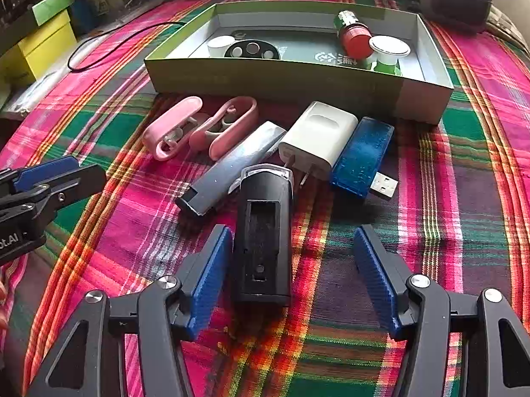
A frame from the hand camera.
Query: Compared with panning right, does panning the camera left carry more or less chance of the pink clip blocking the middle of the view?
Result: more
Query: After a 90-degree counterclockwise rotation of the image, is the red-capped bottle at (352, 38) positioned above or below the silver bar?
Result: above
Query: Which half of the picture would contain the pink clip, left or right, after a flip that keeps the top and bottom edges where they are?
Result: right
